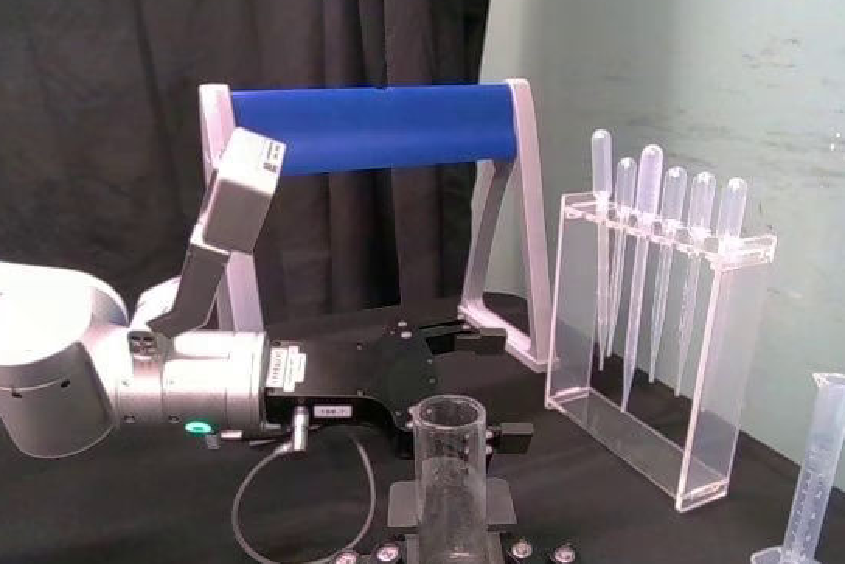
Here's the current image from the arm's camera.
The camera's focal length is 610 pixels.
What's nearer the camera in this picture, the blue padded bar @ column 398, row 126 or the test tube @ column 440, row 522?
The closer one is the test tube.
